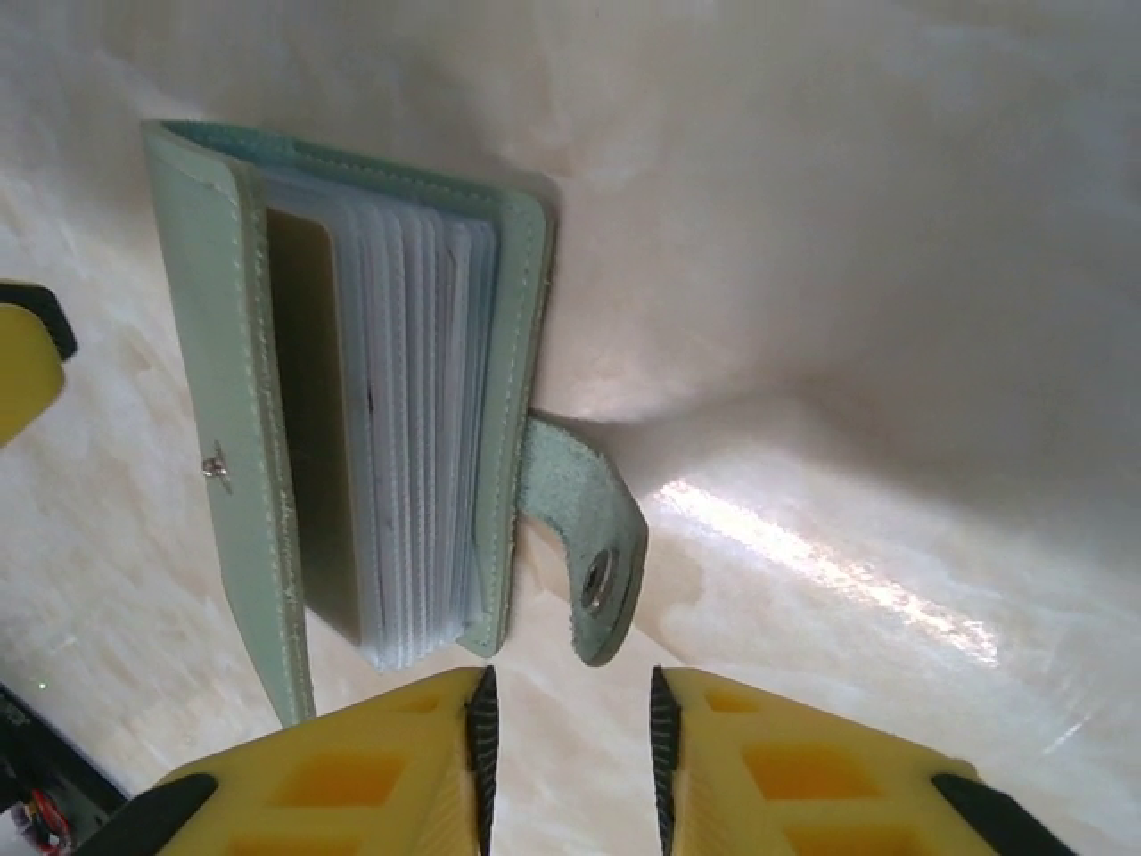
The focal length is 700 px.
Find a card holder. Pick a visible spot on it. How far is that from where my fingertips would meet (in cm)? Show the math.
Where the fingertips would meet: pixel (575, 700), depth ≈ 9.3 cm
Card holder: pixel (359, 337), depth ≈ 10.2 cm
Ahead = object depth − fingertip depth = 10.2 − 9.3 = 0.9 cm
Right of the fingertips ≈ -3.1 cm
Down from the fingertips ≈ -5.0 cm
Distance = √(ahead² + right² + down²) = √(0.9² + (-3.1)² + (-5.0)²) = 6.0 cm
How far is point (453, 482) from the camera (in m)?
0.131
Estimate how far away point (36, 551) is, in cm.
28.4
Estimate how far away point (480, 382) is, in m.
0.127
